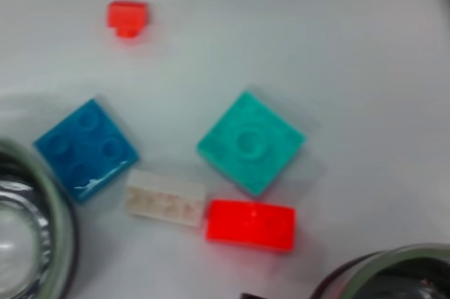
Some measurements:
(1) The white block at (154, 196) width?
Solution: about 1.7 centimeters
